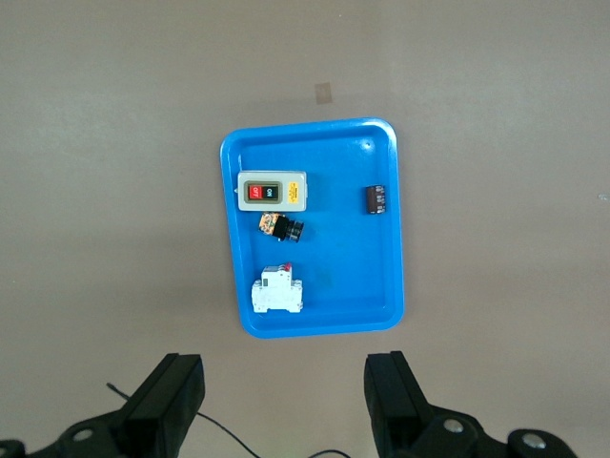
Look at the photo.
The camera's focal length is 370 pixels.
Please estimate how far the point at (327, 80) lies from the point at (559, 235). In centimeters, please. around 44.8 cm
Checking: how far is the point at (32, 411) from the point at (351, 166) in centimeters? around 72.2 cm
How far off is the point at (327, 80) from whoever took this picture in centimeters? around 56.0 cm
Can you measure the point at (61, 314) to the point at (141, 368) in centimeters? around 16.7 cm
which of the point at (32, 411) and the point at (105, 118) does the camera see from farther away the point at (32, 411)
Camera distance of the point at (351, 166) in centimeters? around 58.1 cm
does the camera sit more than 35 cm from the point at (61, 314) yes
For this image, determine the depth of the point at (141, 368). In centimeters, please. around 65.2 cm
